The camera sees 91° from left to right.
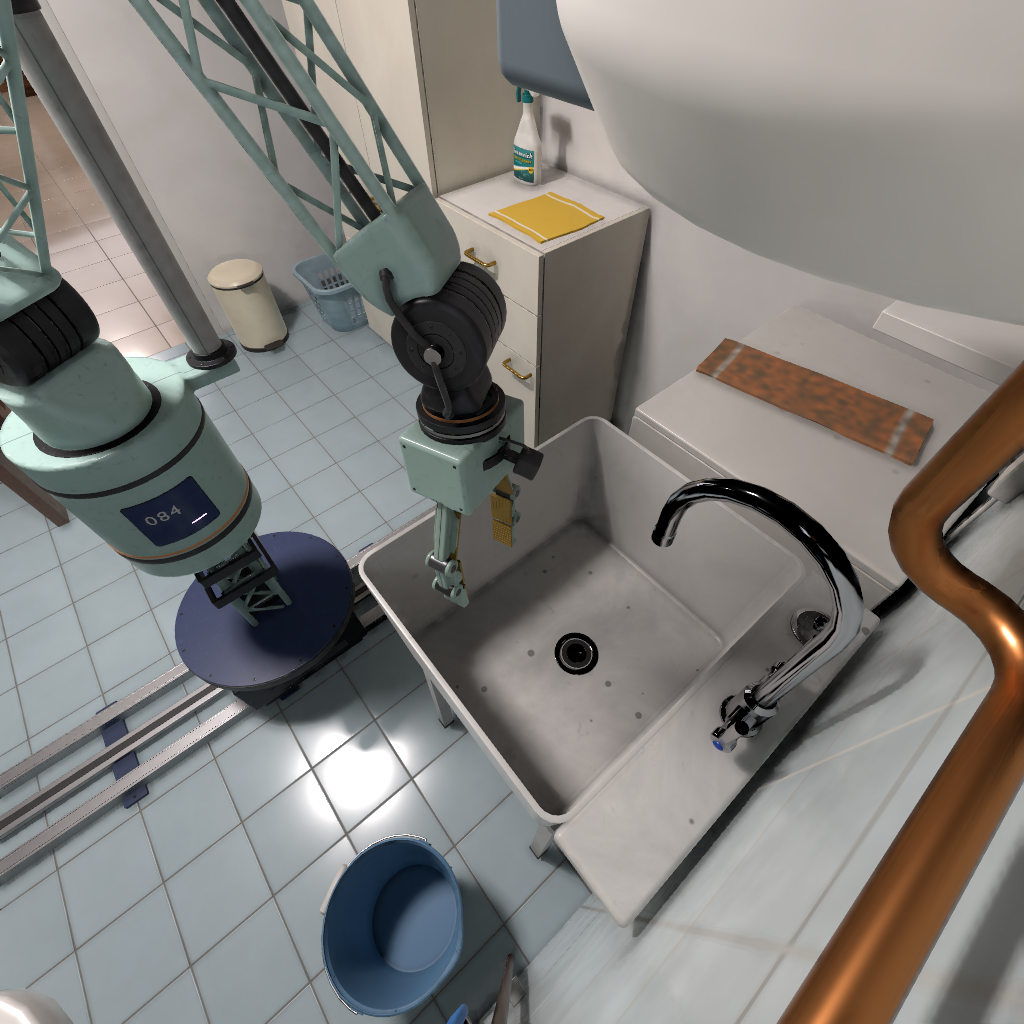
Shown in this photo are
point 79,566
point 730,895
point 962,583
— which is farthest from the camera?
point 79,566

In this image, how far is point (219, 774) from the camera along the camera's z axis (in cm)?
141.4

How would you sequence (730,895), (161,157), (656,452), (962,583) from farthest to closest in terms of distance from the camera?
(161,157)
(656,452)
(730,895)
(962,583)

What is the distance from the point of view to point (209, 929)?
1.210 metres

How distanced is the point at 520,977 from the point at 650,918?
800mm

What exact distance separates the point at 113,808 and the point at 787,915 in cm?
173.7

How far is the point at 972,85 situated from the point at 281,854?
168.6cm

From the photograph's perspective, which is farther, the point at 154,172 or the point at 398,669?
the point at 154,172

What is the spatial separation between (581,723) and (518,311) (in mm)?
1180

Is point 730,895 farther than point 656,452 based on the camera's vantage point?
No

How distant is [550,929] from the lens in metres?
1.199

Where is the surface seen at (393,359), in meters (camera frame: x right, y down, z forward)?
(-0.602, -0.774, 2.557)

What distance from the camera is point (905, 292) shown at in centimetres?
14.6

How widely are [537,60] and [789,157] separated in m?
0.179

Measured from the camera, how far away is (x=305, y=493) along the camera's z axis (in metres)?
2.031

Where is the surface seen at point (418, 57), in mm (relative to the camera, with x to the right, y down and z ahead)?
(-246, -1193, 1323)

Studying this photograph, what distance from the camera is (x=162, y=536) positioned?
95.3 cm

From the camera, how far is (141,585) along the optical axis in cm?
178.9

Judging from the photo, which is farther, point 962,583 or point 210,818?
point 210,818

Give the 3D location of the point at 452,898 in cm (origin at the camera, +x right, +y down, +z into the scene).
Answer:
(-14.6, 94.8, 123.5)

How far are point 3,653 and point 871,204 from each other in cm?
237.5

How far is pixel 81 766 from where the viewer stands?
1409mm

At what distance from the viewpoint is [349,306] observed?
2.593 m
